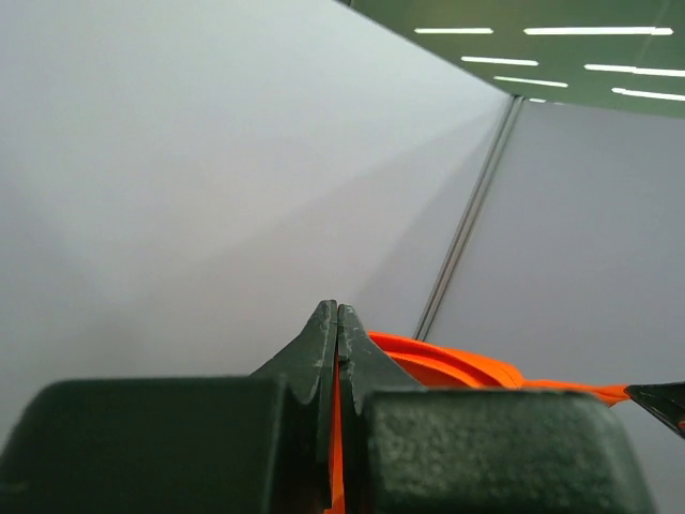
Prompt: Measure how far the point at (224, 232) and the point at (531, 200) are from each other. Use inches.
Response: 27.8 inches

Prompt: How far into the scene is the point at (504, 232), counting from the camera, in inches?
Response: 40.8 inches

Prompt: What's the distance to the point at (531, 200) from the camera position, in inches?
Response: 38.8 inches

Prompt: The point at (267, 268) — depth, in inches?
Response: 33.9 inches

Prompt: distance camera the point at (269, 136)
Use inches.
Response: 29.6 inches

Prompt: Which is closest to the camera between the point at (488, 354) and the point at (224, 232)?
Response: the point at (224, 232)

Prompt: please estimate depth for the point at (661, 228)
Use inches.
Response: 30.5 inches

